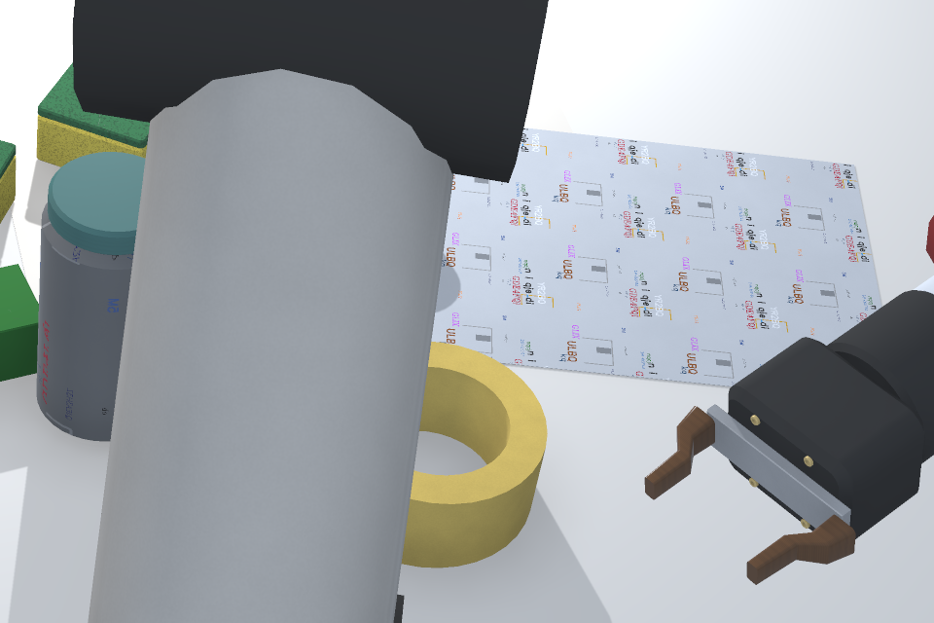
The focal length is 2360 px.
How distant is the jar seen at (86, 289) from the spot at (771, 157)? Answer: Straight line: 0.51 meters.
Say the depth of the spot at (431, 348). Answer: Roughly 1.23 meters from the viewpoint.
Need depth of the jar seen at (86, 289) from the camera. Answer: Roughly 1.14 meters.
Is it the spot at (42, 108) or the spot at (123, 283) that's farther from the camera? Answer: The spot at (42, 108) is deeper.
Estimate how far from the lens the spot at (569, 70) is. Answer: About 1.51 meters from the camera.
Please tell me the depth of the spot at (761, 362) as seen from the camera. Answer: 1.33 meters, roughly.
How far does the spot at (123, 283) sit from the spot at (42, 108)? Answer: Just about 0.24 meters.
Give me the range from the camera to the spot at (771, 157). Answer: Its depth is about 1.47 meters.
